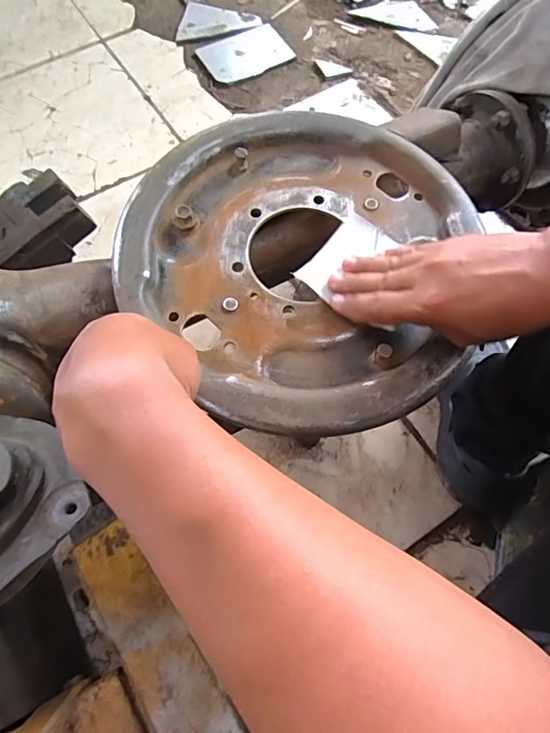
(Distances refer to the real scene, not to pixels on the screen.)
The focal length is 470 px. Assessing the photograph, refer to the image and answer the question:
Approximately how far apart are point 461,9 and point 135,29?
0.753m

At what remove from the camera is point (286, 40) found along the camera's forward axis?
104.4 cm

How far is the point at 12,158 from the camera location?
887 millimetres

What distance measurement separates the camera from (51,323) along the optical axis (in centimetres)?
36.3

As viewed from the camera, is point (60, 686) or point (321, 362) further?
point (60, 686)

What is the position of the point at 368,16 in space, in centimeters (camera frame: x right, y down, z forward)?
(21.3, -79.6, 105.8)

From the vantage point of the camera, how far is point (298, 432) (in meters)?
0.324

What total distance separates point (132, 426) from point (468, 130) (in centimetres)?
47.8

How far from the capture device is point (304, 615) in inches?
5.32

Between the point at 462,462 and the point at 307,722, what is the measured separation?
0.541 metres

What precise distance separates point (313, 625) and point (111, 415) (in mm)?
98

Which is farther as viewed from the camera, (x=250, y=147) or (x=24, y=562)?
(x=250, y=147)

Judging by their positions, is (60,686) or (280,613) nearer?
(280,613)

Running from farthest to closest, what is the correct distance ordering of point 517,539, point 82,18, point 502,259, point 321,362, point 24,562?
1. point 82,18
2. point 517,539
3. point 321,362
4. point 502,259
5. point 24,562

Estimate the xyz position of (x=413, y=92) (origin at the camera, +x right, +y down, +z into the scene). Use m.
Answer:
(0.292, -0.576, 0.980)

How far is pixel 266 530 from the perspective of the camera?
0.150 meters

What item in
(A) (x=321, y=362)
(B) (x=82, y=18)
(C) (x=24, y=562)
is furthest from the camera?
(B) (x=82, y=18)

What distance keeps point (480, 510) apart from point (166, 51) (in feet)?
3.574

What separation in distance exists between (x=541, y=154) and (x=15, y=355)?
56.0 cm

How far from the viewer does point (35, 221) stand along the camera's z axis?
564 millimetres

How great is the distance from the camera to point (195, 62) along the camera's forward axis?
1.001 metres

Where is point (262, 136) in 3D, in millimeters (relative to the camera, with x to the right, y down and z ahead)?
(-11, -209, 423)

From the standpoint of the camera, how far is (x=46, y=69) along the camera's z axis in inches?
38.39
